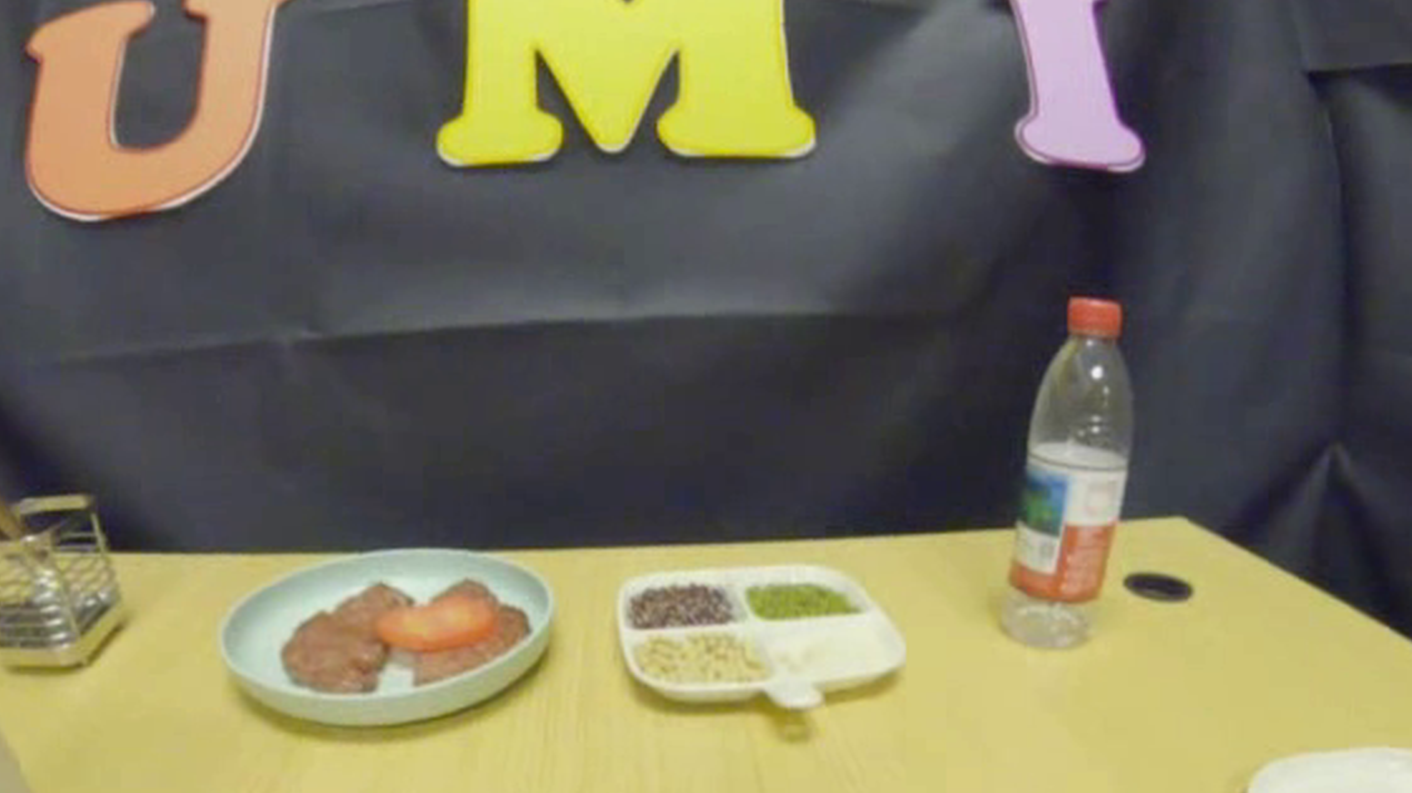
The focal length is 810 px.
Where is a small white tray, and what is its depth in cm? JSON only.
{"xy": [831, 653], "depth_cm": 43.8}
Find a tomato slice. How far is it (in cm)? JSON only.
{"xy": [429, 628], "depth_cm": 45.7}
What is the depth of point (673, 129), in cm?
68.5
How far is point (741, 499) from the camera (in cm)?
78.6
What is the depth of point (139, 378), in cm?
67.7
